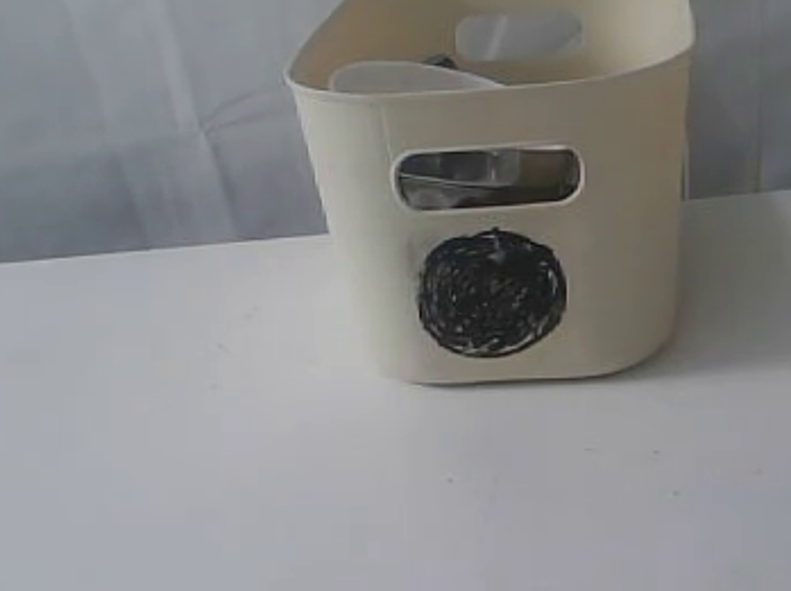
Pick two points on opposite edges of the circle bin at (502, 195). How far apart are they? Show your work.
Physical size ≈ 15.7 cm
Edge pixels: (317, 184), (684, 162)
Apparent size = sqrt((684 - 317)^2 + (184 - 162)^2) = 368 px
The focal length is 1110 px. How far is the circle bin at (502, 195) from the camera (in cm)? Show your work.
Distance from the camera = focal length * physical size / apparent size = 1110 * 15.7 / 368 = 47.4 cm
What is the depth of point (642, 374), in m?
0.529
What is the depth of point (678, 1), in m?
0.577
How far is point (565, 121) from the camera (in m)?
0.440
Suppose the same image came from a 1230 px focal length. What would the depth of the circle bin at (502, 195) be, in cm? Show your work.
Distance from the camera = focal length * physical size / apparent size = 1230 * 15.7 / 368 = 52.5 cm
